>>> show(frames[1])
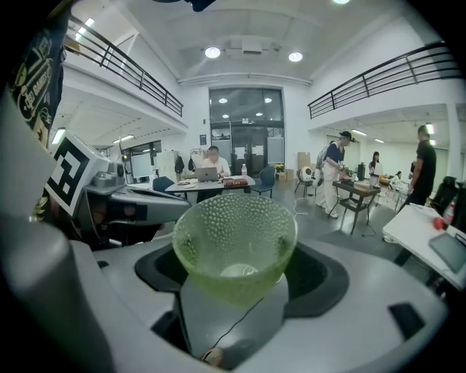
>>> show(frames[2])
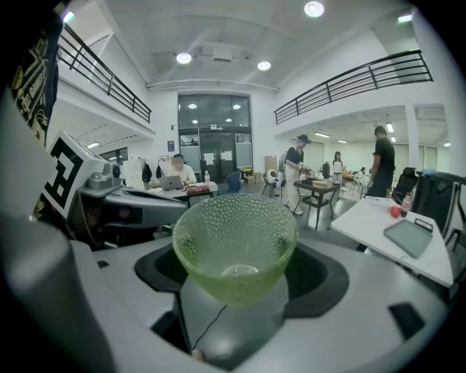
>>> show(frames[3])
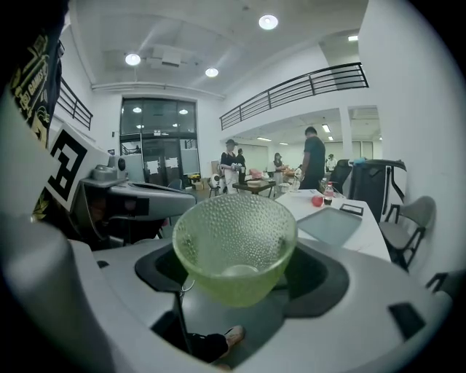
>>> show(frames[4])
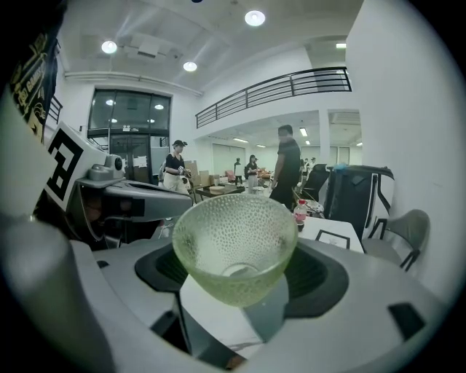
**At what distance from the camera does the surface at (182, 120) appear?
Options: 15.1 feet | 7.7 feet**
15.1 feet

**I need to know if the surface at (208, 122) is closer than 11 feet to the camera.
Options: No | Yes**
No

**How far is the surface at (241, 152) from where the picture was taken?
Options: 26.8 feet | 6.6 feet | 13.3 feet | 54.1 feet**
26.8 feet

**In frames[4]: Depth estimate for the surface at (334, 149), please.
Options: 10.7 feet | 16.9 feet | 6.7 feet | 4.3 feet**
16.9 feet

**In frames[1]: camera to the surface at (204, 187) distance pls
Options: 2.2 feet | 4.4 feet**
4.4 feet

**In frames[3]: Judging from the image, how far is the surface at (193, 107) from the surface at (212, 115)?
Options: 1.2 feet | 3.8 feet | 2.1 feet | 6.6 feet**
3.8 feet

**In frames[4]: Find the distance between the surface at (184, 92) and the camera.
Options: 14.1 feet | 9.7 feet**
14.1 feet

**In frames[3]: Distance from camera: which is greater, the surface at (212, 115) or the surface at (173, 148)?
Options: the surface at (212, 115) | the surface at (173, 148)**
the surface at (212, 115)

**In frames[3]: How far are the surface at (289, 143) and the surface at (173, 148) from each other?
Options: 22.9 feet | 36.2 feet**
22.9 feet

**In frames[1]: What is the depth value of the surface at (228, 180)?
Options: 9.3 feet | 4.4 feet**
4.4 feet

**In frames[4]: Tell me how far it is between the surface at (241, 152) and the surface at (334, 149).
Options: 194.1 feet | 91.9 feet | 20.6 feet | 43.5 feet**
20.6 feet

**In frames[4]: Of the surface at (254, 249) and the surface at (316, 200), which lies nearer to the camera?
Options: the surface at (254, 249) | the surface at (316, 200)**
the surface at (254, 249)

